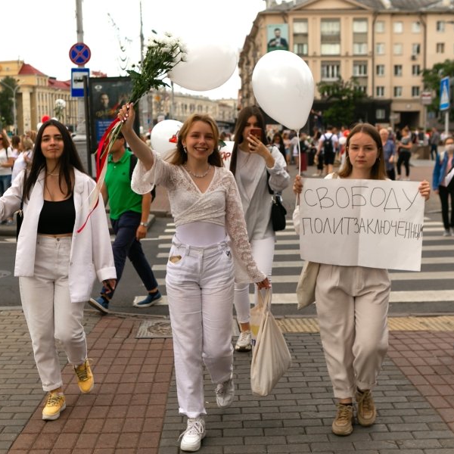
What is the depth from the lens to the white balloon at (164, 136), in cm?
623.0
